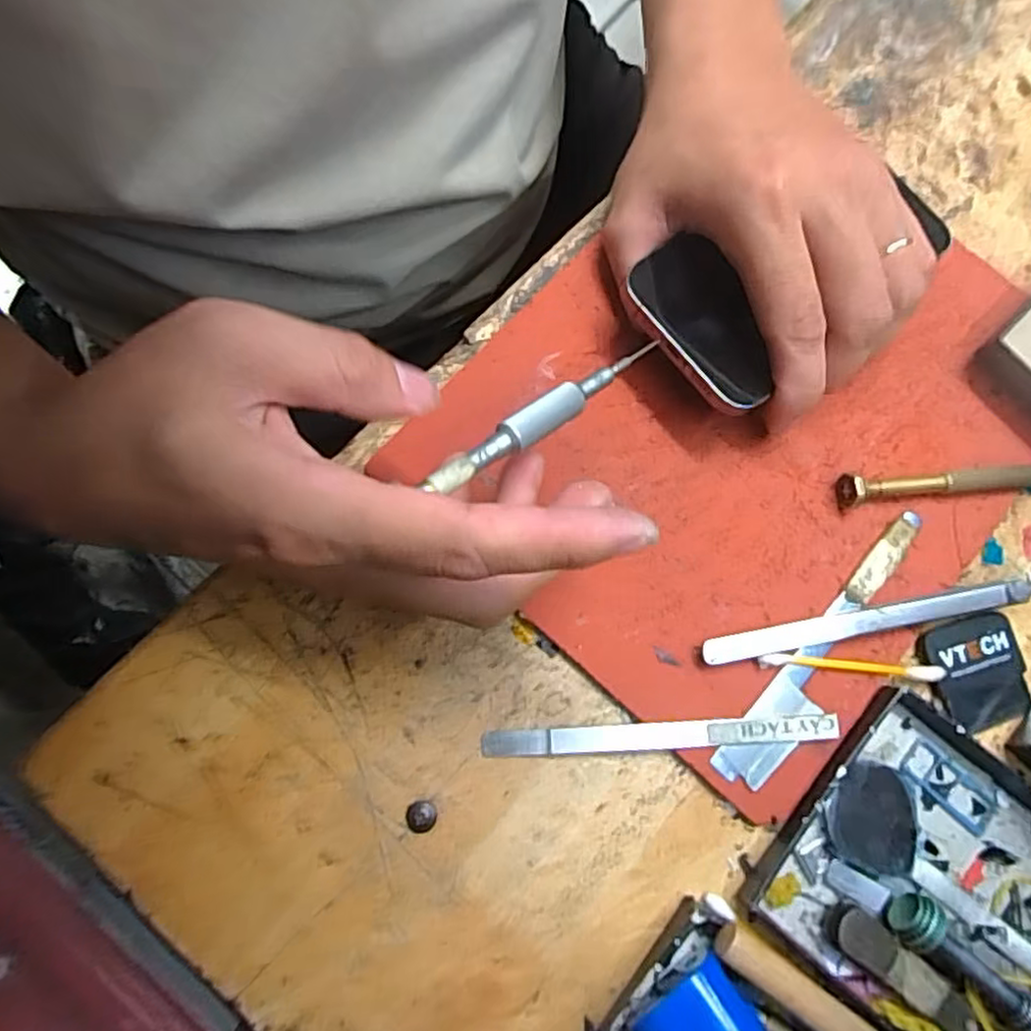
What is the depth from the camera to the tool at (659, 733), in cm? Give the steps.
Edges: (481, 747), (839, 728)
Physical span across the view ≈ 13.1 cm
Span in the image = √((839 - 481)² + (747 - 728)²) = 359 px
Focal length ≈ 680 px
Depth = focal length · physical span / span in the image = 680 · 13.1 / 359 = 24.8 cm
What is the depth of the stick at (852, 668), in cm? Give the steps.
Edges: (758, 660), (944, 675)
Physical span across the view ≈ 7.2 cm
Span in the image = √((944 - 758)² + (675 - 660)²) = 187 px
Depth = focal length · physical span / span in the image = 680 · 7.2 / 187 = 26.2 cm
